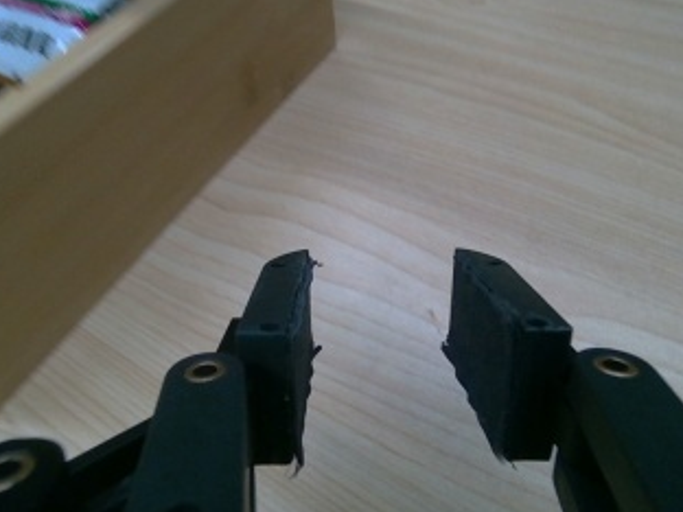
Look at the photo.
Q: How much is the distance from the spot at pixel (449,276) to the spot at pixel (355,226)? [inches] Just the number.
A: 1.7
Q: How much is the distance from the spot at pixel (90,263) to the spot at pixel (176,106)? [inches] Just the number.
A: 2.6
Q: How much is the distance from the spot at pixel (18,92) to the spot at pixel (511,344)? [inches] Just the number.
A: 5.6
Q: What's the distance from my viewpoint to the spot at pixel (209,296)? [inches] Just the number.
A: 7.0
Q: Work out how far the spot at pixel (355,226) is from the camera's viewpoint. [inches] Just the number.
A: 7.5
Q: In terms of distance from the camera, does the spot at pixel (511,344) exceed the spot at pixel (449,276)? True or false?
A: False
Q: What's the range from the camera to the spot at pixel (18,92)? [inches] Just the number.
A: 5.2
